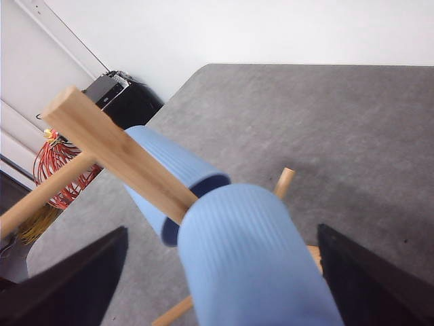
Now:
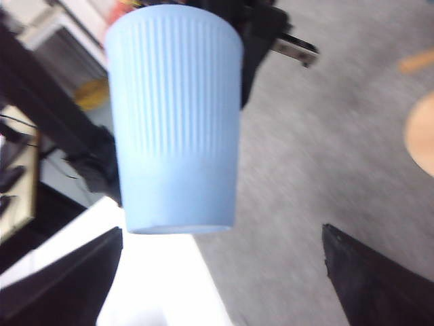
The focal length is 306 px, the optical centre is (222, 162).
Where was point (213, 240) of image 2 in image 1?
out of view
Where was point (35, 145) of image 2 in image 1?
out of view
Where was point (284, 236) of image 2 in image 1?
out of view
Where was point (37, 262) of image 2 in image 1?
out of view
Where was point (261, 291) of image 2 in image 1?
out of view
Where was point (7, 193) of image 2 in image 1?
out of view
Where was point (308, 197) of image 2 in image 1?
out of view
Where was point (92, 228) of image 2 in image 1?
out of view
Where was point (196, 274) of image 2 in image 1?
out of view
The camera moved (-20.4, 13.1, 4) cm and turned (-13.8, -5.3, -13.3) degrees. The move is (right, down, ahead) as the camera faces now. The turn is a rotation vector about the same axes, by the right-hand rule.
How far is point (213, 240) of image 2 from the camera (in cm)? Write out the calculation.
Same point in image 1: out of view, so can't triangulate
Estimated depth ≈ 44.1 cm
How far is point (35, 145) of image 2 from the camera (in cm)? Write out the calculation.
Same point in image 1: out of view, so can't triangulate
Estimated depth ≈ 93.8 cm
